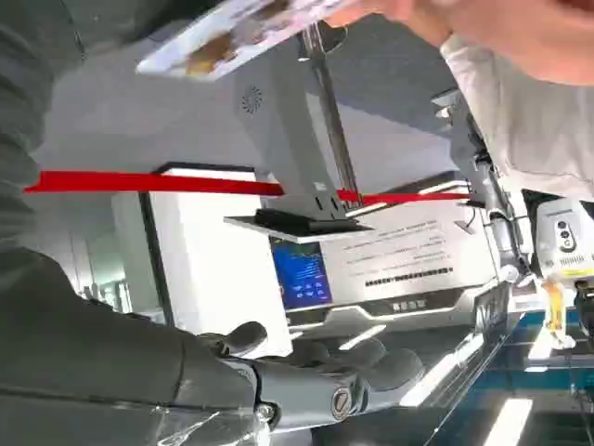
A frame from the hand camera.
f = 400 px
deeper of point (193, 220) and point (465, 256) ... point (465, 256)
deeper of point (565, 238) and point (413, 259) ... point (413, 259)
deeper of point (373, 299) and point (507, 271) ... point (373, 299)
